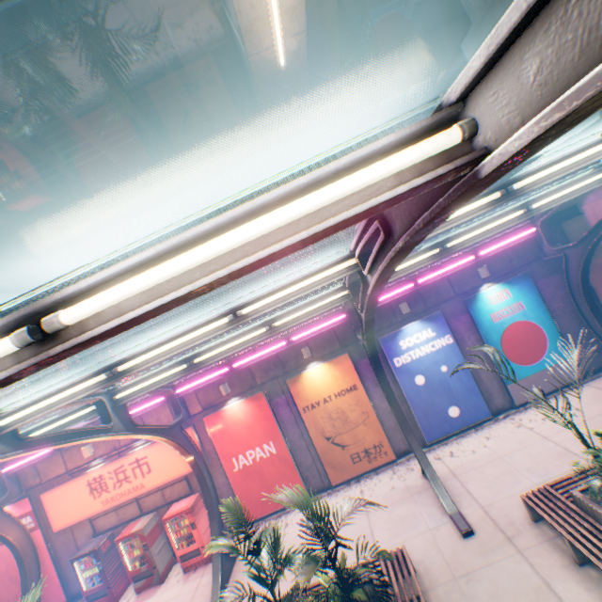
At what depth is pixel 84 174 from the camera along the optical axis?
39.0ft

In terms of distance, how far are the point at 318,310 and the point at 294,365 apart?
4574 mm

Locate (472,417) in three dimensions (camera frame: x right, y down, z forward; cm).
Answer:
(642, 434, 1125)

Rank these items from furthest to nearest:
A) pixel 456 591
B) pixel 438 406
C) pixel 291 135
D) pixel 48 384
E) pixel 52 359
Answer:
pixel 48 384
pixel 438 406
pixel 291 135
pixel 456 591
pixel 52 359

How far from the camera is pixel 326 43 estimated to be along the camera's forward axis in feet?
28.9

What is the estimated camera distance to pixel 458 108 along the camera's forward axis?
4.50 feet

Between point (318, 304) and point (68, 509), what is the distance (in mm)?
13157

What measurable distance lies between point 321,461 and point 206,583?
5166 millimetres

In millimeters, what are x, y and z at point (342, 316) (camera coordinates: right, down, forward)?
(1494, 554, 10742)

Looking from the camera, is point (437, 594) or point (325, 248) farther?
point (325, 248)

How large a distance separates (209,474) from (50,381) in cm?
3401

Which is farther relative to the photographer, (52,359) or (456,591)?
(456,591)

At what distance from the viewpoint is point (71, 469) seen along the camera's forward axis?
1216 cm

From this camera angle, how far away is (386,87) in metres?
12.6

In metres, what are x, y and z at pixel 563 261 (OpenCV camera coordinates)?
(8.79, -1.34, 10.06)

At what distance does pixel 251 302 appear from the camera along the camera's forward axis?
5.12m

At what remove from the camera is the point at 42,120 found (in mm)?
9656

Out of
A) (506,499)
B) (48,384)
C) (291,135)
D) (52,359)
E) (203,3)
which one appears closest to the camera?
(52,359)

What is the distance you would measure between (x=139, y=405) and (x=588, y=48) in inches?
517

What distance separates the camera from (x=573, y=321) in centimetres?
1134

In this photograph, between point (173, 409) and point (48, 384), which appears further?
point (48, 384)

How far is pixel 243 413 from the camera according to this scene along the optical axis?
38.5ft

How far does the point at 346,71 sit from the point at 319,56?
10.0 ft
